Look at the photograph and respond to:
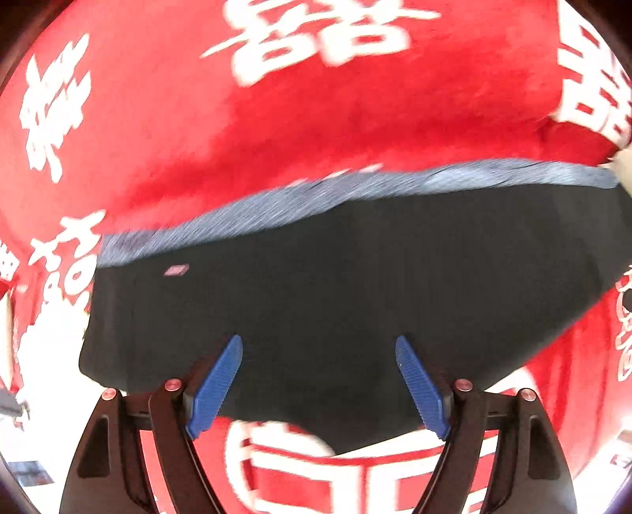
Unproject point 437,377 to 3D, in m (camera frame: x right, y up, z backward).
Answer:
(0.044, -0.040, -0.077)

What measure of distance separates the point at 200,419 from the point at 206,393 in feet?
0.036

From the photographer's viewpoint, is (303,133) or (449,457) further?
(303,133)

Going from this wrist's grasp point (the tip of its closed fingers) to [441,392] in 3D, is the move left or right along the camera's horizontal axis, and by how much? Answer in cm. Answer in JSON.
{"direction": "right", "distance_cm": 4.3}

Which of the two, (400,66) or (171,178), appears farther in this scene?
(171,178)

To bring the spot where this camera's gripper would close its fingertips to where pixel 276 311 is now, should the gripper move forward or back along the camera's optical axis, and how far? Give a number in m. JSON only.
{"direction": "forward", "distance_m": 0.057}

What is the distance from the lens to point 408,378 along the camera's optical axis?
0.096 metres

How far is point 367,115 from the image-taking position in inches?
8.57

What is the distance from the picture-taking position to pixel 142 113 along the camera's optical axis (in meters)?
0.173

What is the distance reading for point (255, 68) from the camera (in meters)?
0.161

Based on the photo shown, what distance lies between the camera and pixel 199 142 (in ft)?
0.746

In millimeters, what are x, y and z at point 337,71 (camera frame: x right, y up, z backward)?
(17, 181, -169)

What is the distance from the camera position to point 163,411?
0.185 ft

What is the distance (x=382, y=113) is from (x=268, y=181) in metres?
0.154

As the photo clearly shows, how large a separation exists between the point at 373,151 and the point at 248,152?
146 millimetres

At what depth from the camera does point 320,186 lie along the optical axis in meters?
0.204

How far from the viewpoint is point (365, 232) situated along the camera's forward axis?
0.634 feet

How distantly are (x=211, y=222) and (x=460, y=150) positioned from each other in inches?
11.54

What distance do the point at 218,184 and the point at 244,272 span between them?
0.157 meters

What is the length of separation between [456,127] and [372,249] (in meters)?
0.196

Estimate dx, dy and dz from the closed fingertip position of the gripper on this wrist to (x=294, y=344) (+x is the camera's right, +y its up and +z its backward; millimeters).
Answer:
(-18, -22, -48)

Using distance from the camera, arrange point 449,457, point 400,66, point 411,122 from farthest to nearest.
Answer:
point 411,122 > point 400,66 > point 449,457

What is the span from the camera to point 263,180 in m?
0.278

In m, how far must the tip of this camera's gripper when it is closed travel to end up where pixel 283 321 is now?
0.060

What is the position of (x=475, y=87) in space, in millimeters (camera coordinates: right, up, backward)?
(164, 191, -161)

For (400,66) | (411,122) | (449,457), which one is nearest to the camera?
(449,457)

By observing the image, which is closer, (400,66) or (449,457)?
(449,457)
